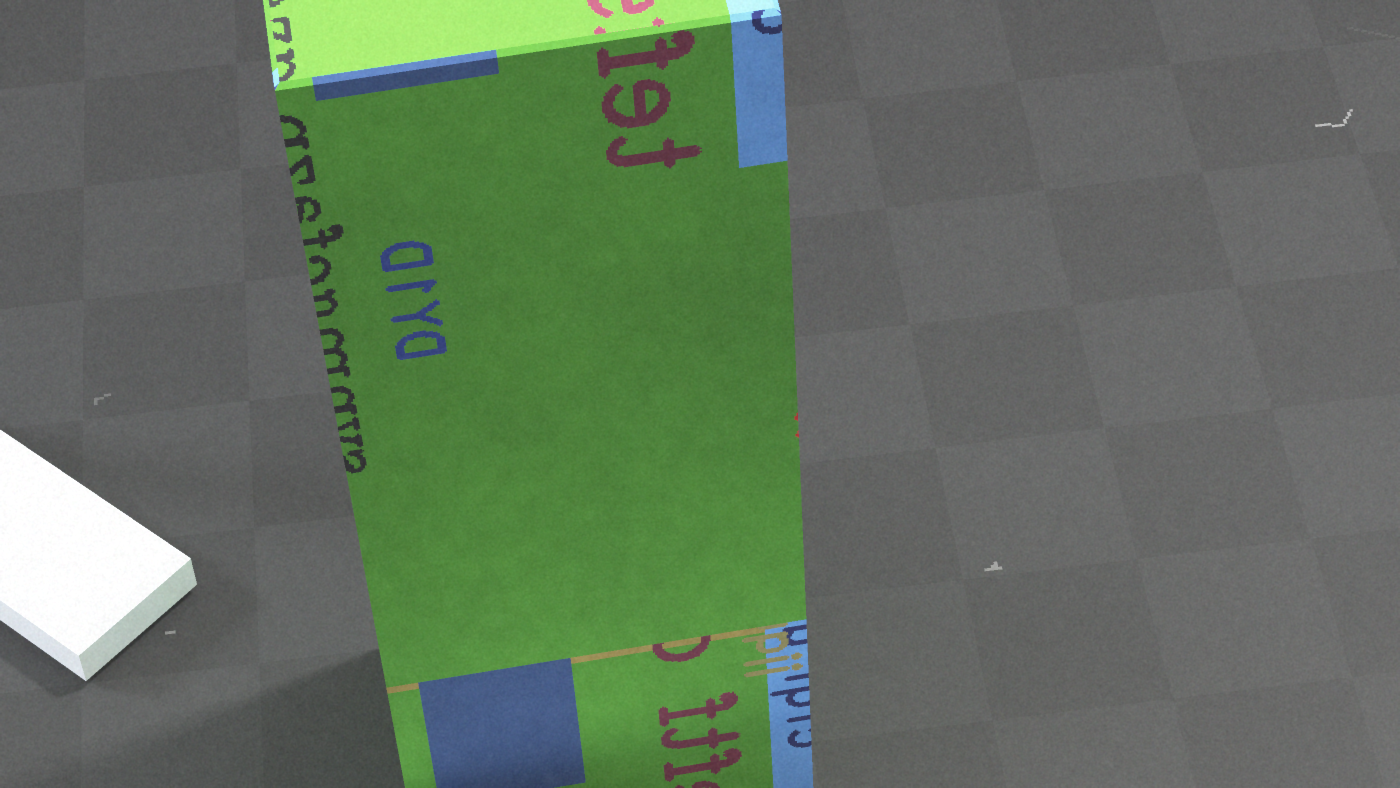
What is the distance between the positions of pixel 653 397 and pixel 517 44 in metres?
0.077

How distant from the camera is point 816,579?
69.5cm

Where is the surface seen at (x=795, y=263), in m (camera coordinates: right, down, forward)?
(0.020, -0.028, 0.752)

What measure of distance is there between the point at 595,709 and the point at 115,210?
8.57 inches

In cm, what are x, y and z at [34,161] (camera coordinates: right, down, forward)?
(-14.6, -5.1, 78.4)

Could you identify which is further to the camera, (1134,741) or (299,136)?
(1134,741)

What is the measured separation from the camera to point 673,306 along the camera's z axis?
539 mm

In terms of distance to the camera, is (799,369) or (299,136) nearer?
(299,136)

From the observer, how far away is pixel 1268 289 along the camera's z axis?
74.1cm

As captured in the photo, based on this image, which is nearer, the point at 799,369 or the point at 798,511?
the point at 798,511

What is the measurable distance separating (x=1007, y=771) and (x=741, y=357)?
14.5cm

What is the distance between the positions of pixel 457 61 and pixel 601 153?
0.029m

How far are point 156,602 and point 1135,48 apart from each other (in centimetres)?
25.4

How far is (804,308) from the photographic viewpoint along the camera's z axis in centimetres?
74.4

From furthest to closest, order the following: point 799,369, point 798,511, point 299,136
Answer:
1. point 799,369
2. point 798,511
3. point 299,136

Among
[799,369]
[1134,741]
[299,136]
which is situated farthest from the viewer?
[799,369]

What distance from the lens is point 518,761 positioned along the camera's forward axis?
61.6 centimetres

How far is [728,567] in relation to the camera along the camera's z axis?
587 millimetres

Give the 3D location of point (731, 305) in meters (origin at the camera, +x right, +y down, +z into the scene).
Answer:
(0.005, -0.013, 0.541)

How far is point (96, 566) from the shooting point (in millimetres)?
691

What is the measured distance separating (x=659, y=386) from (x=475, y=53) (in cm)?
7.7

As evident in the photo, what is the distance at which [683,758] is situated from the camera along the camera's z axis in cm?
62.4

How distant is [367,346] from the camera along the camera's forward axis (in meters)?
0.534
